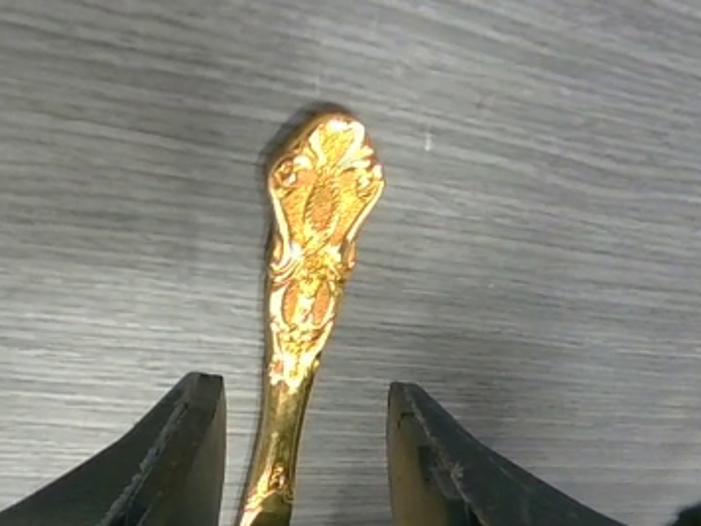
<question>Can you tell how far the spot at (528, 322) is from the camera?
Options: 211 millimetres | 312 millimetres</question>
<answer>211 millimetres</answer>
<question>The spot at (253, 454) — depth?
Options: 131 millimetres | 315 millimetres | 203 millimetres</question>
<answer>203 millimetres</answer>
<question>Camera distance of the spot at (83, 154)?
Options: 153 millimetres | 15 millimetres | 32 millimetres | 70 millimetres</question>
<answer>153 millimetres</answer>
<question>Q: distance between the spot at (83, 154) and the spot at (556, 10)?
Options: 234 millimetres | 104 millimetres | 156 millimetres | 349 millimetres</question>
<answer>104 millimetres</answer>
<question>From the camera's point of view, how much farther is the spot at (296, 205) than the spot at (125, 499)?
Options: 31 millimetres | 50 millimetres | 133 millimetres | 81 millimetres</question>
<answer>81 millimetres</answer>
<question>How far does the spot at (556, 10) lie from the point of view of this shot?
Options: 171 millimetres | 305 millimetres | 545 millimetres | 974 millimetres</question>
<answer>171 millimetres</answer>
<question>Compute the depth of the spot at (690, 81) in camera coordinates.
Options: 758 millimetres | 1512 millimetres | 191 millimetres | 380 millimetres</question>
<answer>191 millimetres</answer>
